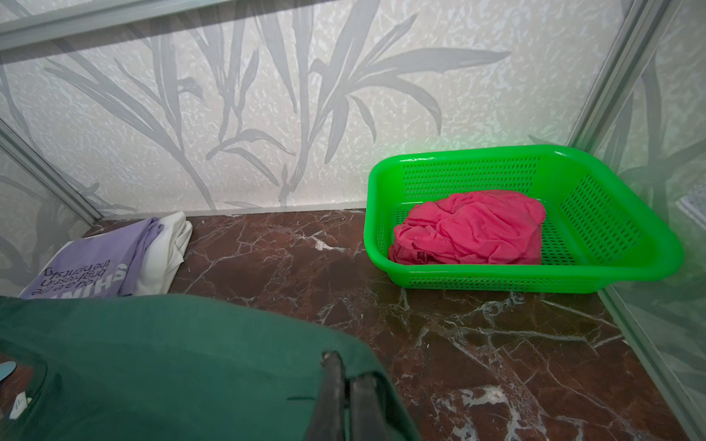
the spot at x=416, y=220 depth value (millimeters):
483
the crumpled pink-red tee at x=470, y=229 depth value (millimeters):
406
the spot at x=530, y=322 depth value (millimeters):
347
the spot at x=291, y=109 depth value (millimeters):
483
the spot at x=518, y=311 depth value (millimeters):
360
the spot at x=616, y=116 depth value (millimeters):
387
